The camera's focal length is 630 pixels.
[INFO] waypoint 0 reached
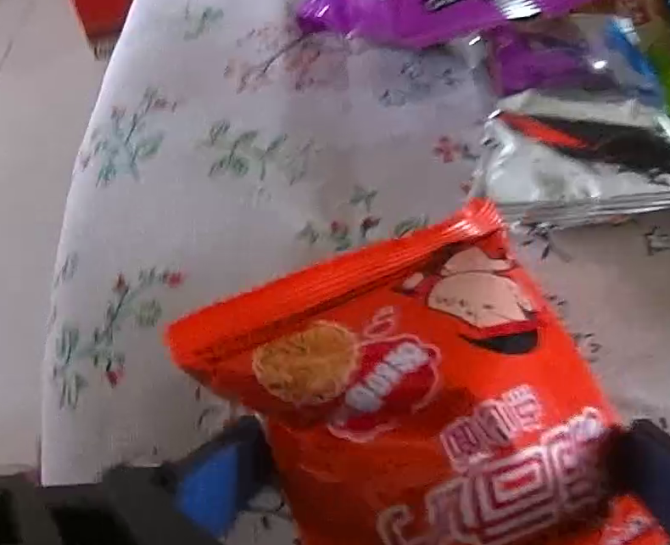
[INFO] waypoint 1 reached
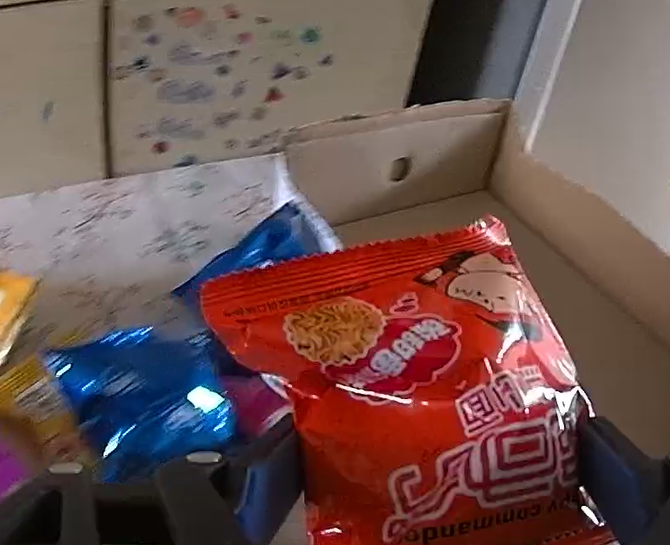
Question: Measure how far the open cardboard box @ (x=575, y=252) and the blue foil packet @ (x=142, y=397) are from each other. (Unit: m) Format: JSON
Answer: {"result_m": 0.317}

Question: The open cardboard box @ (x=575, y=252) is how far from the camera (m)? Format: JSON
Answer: {"result_m": 0.433}

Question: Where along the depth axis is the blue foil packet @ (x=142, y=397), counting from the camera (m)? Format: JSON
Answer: {"result_m": 0.260}

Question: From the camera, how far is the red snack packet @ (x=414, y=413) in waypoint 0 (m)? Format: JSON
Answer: {"result_m": 0.124}

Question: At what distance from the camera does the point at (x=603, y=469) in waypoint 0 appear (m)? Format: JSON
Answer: {"result_m": 0.118}

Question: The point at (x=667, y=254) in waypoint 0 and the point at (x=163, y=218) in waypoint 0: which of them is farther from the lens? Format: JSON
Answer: {"result": "point at (x=163, y=218) in waypoint 0"}

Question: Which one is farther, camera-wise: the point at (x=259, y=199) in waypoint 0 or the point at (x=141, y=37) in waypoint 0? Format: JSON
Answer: {"result": "point at (x=141, y=37) in waypoint 0"}

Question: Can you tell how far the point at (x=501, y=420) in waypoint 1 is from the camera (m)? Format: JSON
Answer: {"result_m": 0.119}

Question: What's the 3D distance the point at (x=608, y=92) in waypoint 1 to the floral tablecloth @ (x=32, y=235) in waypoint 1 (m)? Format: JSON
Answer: {"result_m": 0.483}

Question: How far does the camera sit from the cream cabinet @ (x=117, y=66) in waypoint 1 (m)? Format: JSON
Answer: {"result_m": 0.423}

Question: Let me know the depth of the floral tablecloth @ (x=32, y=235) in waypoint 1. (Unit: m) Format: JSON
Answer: {"result_m": 0.419}

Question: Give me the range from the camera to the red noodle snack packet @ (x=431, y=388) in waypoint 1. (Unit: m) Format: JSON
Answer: {"result_m": 0.124}

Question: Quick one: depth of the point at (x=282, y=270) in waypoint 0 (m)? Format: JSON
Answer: {"result_m": 0.182}

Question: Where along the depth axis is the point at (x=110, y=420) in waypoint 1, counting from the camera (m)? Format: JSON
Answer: {"result_m": 0.257}

